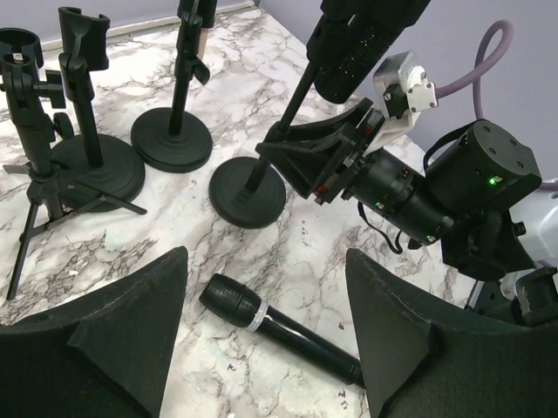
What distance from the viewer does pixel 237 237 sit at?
0.456 m

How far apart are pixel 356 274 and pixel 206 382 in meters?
0.291

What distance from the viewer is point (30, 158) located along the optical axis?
280mm

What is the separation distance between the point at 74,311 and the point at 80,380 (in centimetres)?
1.8

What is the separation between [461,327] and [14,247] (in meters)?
0.424

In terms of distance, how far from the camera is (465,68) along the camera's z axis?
2.074ft

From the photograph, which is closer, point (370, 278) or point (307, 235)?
point (370, 278)

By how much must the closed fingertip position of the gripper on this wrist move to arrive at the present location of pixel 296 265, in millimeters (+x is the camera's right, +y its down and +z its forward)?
(26, 52, 318)

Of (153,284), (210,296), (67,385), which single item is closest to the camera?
(67,385)

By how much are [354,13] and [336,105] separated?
45.6cm

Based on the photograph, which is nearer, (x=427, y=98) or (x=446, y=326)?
(x=446, y=326)

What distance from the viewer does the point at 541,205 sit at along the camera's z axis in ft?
0.989

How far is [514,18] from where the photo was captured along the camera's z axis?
0.555 meters

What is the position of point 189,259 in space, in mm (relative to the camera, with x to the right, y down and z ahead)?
(-112, 56, 416)

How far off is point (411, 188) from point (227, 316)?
0.751 ft

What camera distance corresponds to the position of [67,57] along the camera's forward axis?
288 millimetres

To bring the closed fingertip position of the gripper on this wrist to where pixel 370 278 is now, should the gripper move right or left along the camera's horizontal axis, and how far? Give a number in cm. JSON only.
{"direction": "right", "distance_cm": 3.5}

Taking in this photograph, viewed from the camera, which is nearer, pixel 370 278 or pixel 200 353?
pixel 370 278

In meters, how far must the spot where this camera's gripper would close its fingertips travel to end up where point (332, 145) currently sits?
0.182

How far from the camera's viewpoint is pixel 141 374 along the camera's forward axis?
3.92 inches

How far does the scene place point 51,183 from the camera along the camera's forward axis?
0.307 metres

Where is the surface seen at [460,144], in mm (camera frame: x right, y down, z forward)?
(147, -56, 278)

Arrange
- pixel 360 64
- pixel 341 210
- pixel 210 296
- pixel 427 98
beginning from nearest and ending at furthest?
pixel 427 98 < pixel 360 64 < pixel 210 296 < pixel 341 210

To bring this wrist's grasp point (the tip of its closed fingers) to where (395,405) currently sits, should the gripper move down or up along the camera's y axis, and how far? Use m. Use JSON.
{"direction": "down", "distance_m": 0.030}

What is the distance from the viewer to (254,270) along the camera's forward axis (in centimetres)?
43.9

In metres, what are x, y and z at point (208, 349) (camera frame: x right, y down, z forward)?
(-0.080, 0.149, 0.371)

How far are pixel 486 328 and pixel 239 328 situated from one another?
359 mm
